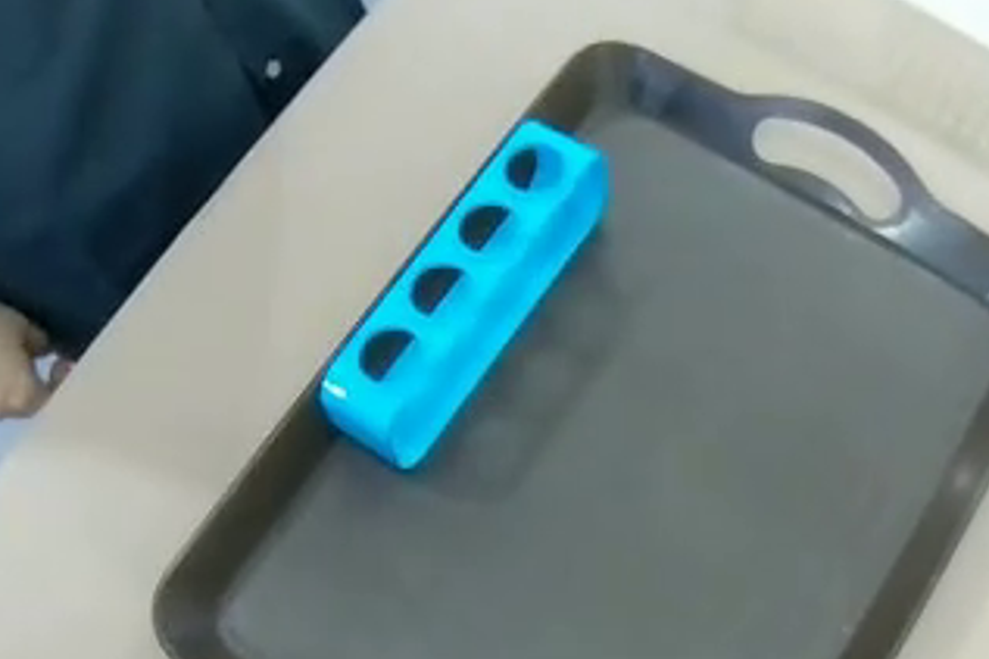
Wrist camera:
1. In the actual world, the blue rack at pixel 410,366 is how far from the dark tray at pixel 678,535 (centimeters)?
14.4 centimeters
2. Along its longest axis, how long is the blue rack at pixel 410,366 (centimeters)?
17.3 centimeters
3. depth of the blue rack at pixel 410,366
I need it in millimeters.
491 millimeters
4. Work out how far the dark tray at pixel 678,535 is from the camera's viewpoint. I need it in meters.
0.503 meters
